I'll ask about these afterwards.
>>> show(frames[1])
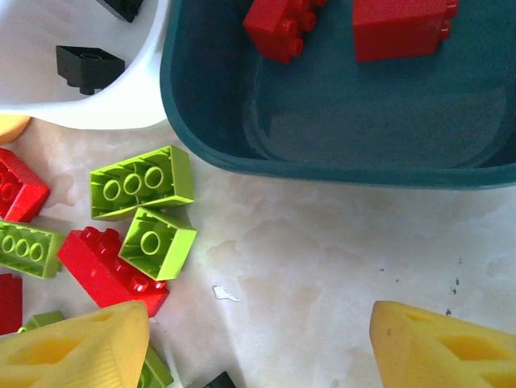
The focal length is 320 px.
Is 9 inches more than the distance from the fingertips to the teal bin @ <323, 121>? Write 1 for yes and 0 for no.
1
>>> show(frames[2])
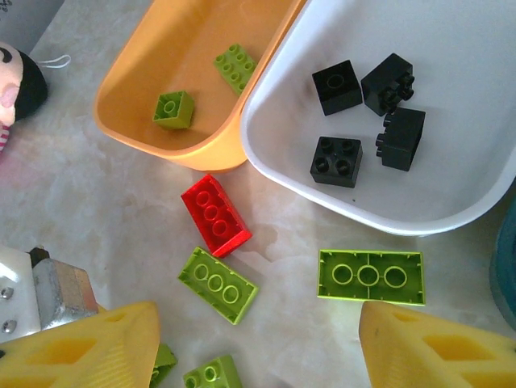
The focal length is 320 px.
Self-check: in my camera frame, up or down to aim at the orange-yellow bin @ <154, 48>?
Up.
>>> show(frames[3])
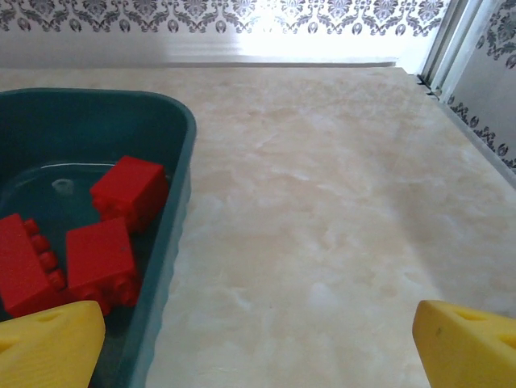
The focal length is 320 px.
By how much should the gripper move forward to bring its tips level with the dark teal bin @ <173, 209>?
2.5 inches.
